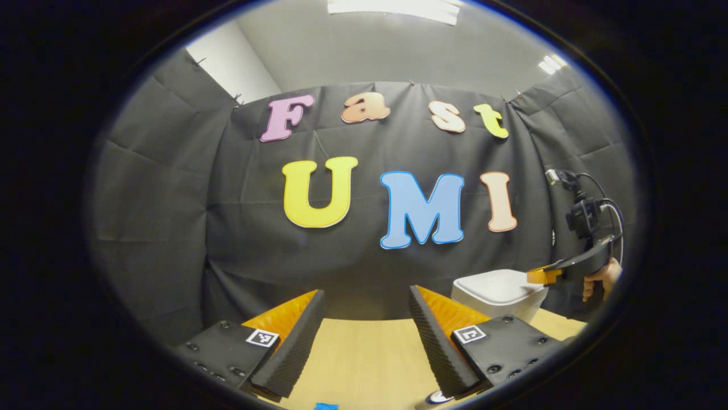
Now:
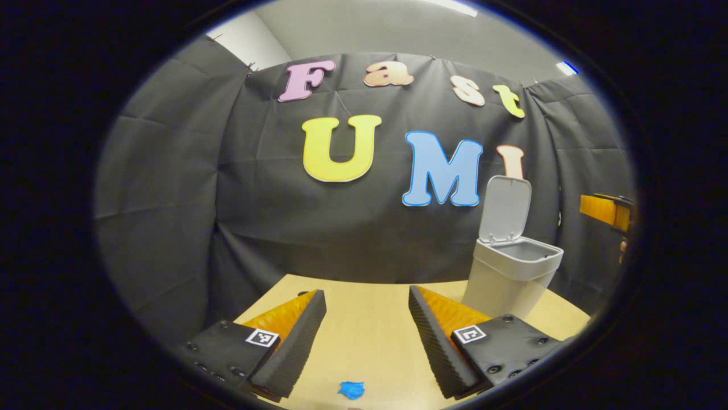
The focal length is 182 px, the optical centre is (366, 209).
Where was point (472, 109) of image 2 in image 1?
[452, 136]
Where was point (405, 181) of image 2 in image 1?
[383, 224]
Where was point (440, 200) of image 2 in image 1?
[421, 240]
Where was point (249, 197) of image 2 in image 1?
[236, 238]
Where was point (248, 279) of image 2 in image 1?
[239, 312]
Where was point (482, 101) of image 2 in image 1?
[462, 127]
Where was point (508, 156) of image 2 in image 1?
[492, 184]
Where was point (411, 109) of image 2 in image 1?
[388, 145]
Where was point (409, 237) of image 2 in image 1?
[391, 278]
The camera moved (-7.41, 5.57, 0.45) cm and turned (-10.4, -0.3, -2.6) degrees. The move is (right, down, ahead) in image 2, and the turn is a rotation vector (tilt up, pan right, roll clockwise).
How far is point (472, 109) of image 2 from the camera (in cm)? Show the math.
In image 1: (452, 136)
Lens distortion: too large to triangulate
Depth by eye ≈ 54.6 cm
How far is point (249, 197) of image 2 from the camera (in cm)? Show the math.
In image 1: (236, 238)
Lens distortion: too large to triangulate
Depth by eye ≈ 66.4 cm
